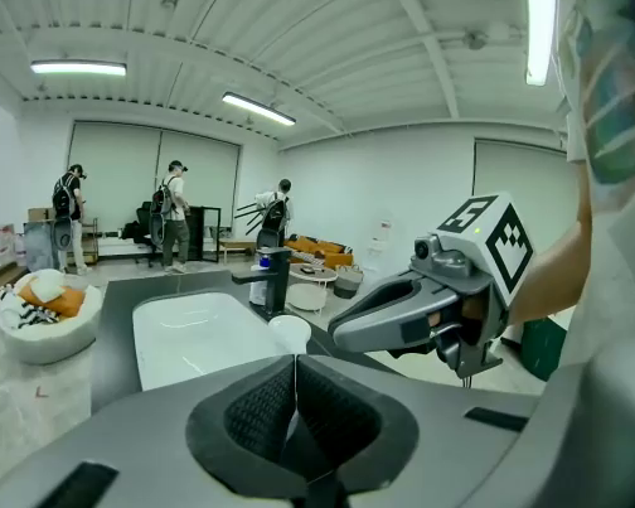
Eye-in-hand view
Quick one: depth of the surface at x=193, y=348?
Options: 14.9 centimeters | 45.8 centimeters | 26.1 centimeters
45.8 centimeters
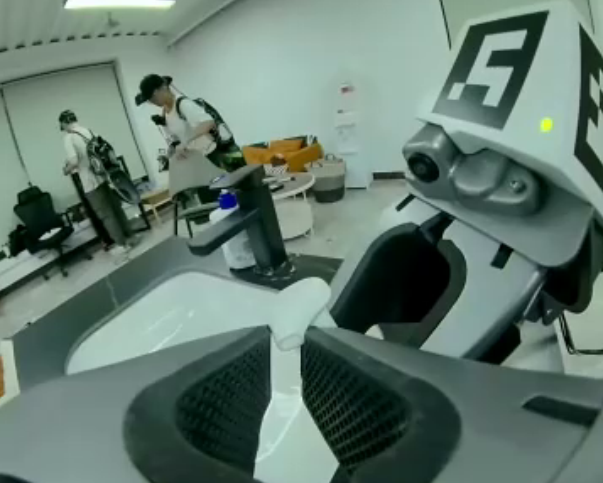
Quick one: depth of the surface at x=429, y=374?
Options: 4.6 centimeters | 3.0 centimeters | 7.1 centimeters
7.1 centimeters
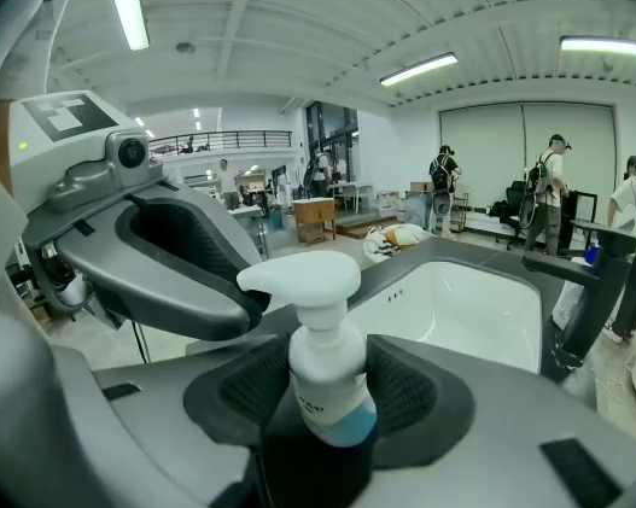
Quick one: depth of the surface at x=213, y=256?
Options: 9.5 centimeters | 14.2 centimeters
9.5 centimeters
